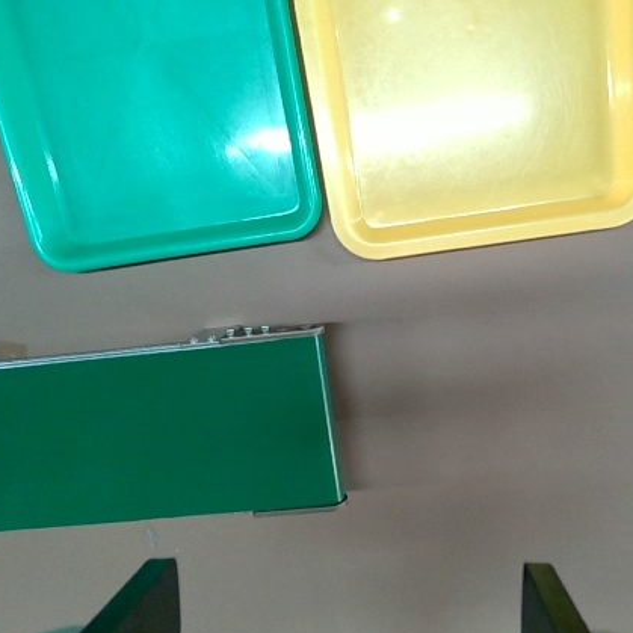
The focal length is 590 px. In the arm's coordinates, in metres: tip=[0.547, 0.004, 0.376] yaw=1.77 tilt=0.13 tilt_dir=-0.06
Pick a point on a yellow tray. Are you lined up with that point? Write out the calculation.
Yellow tray: pixel (479, 121)
Where the gripper would land: (393, 330)
Error right in the image ≈ 0.073 m
Error up in the image ≈ 0.177 m
Image right, in the arm's axes = (cos(yaw), sin(yaw)) = (cos(1.77), sin(1.77)) = (-0.198, 0.980)
Image up, in the arm's axes = (-sin(yaw), cos(yaw)) = (-0.980, -0.198)
Move = error right × image right + error up × image up = 0.073 × (-0.198, 0.980) + 0.177 × (-0.980, -0.198) = (-0.188, 0.036) m
New position = tip + move = (0.547, 0.004) + (-0.188, 0.036) = (0.359, 0.040) m
Length of the move = √((-0.188)² + 0.036²) = 0.191 m
Lined up (within 0.02 m)? 0.191 ≥ 0.02, so no
